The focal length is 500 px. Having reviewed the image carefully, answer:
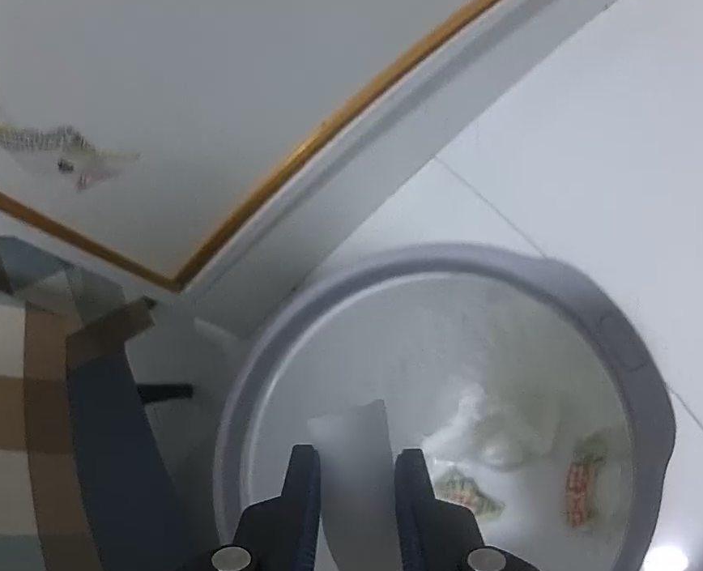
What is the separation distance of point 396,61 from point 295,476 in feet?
1.36

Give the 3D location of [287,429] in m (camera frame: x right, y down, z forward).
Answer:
(-0.035, 0.077, 0.257)

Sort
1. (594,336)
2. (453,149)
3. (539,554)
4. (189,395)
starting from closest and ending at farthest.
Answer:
(594,336) → (539,554) → (453,149) → (189,395)

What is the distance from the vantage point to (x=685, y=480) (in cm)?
30.2

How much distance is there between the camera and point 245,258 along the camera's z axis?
50.3 cm

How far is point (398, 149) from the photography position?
510 millimetres

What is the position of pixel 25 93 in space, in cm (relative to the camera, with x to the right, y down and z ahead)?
(-23.1, -14.3, 28.2)

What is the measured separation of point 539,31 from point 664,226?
0.26 metres

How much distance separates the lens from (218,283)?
1.656 ft

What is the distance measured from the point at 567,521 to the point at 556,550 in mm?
24

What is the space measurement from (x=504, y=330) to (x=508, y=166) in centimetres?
30.1

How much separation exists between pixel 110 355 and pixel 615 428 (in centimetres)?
46.6

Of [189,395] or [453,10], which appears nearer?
[453,10]

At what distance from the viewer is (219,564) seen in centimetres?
7.3

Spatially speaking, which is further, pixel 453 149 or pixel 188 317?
pixel 188 317

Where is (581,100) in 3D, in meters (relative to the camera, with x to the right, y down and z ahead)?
(0.244, -0.204, 0.472)

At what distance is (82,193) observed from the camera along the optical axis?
36.3 centimetres

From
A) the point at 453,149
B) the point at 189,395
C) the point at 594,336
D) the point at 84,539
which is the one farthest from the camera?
the point at 189,395

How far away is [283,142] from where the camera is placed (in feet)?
1.45

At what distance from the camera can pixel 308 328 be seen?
25.3 centimetres

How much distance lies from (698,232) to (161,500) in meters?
0.52

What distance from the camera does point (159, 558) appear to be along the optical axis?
1.021 feet
